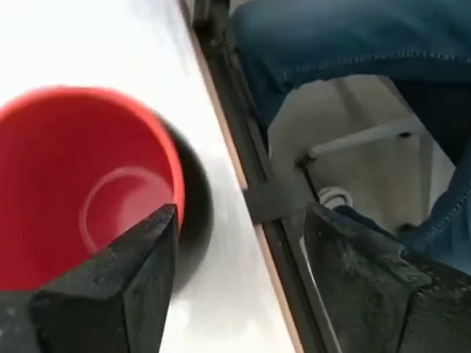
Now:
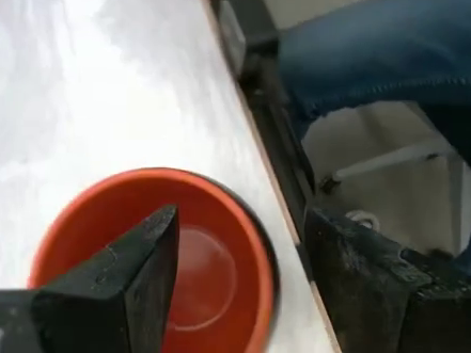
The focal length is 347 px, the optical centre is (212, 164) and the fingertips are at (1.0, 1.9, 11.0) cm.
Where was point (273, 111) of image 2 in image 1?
[226, 60]
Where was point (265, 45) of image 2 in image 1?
out of view
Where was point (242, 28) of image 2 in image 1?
out of view
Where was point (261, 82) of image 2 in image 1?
[215, 31]
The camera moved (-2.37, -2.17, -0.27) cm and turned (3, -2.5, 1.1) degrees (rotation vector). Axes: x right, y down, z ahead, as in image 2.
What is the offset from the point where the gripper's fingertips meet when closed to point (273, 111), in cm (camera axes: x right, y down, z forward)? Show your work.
In image 1: (226, 60)
Lens distortion: small
With the camera's turn undone = (226, 60) rotated by (-3, 2.5, -1.1) degrees = (239, 79)
Parallax in x = 239 - 273 = -34 px
Pixels from centre = 239 - 212 = 27 px
Depth = (focal length · move right - pixels from centre · move ahead) / parallax = (347 · (-2.37) - 27 · (-0.27)) / (-34) = (-822.39 - (-7.29)) / (-34) = -815.1 / (-34) = 24.0 cm
Right of the camera = (x - centre x) · depth / focal length = (273 - 212) · 24.0 / 347 = 4.2 cm
Down from the camera = (y - centre y) · depth / focal length = (111 - 164) · 24.0 / 347 = -3.7 cm
From the fingertips = (right, down, depth) - fingertips = (4.2, -3.7, 24.0) - (1.0, 1.9, 11.0) = (3.2, -5.6, 13.0) cm
If I closed now, would that point be between the fingertips? no
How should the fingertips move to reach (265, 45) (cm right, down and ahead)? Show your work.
In image 1: out of view, so can't triangulate
Depth ≈ 22.3 cm
Right of the camera = (x - centre x) · depth / focal length = (265 - 212) · 22.3 / 347 = 3.4 cm
Down from the camera = (y - centre y) · depth / focal length = (45 - 164) · 22.3 / 347 = -7.6 cm
From the fingertips = (right, down, depth) - fingertips = (3.4, -7.6, 22.3) - (1.0, 1.9, 11.0) = (2.4, -9.5, 11.3) cm
If I closed now, would that point be between the fingertips? no
